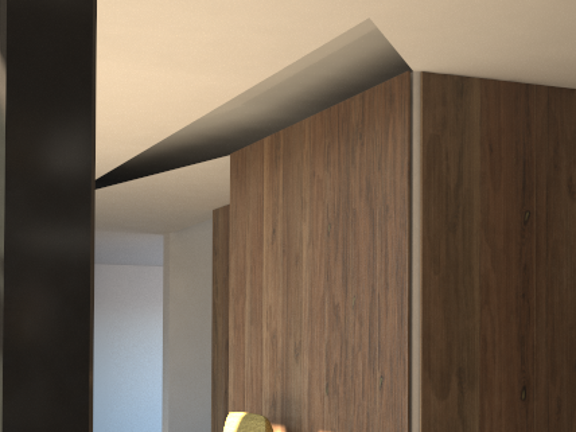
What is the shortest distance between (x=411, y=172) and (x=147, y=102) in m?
1.51

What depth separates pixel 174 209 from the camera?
34.1ft

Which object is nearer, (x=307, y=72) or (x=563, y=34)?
(x=563, y=34)

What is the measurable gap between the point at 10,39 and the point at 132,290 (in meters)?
14.3

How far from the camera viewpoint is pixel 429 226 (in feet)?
17.7

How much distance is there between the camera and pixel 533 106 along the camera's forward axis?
18.6 ft

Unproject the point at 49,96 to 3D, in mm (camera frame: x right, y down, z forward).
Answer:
(-443, -220, 2251)

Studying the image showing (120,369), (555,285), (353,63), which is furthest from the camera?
(120,369)

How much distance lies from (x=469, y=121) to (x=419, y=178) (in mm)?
369

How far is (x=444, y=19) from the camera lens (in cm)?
465

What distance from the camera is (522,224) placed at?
5.58 m

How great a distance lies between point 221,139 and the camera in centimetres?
886

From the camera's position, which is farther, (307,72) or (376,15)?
(307,72)

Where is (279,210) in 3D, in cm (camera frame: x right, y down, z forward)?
(-5, -3, 680)

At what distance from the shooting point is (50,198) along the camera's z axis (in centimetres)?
223

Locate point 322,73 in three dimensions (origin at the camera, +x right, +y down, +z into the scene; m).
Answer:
(0.19, -0.80, 6.85)

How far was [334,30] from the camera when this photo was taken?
4809 mm

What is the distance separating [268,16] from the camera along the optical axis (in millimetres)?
4634

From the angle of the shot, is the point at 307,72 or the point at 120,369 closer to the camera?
the point at 307,72

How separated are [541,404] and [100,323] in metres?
11.3

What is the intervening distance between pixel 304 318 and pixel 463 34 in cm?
208

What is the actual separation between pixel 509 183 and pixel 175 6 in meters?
1.90

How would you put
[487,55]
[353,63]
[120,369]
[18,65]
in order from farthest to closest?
[120,369] → [353,63] → [487,55] → [18,65]
